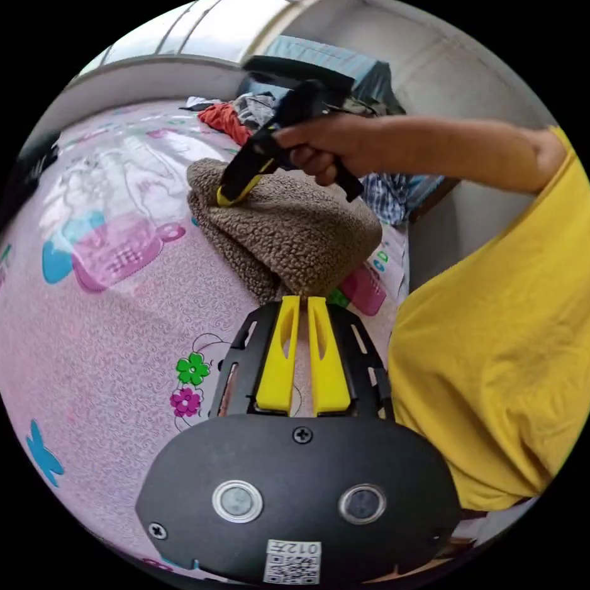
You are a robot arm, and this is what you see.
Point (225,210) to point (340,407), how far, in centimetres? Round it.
23 cm
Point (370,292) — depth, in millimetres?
376 mm
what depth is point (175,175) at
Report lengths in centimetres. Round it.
28 cm
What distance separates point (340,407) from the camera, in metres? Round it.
0.06 m
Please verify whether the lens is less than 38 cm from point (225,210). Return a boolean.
true
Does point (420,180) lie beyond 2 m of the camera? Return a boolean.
false
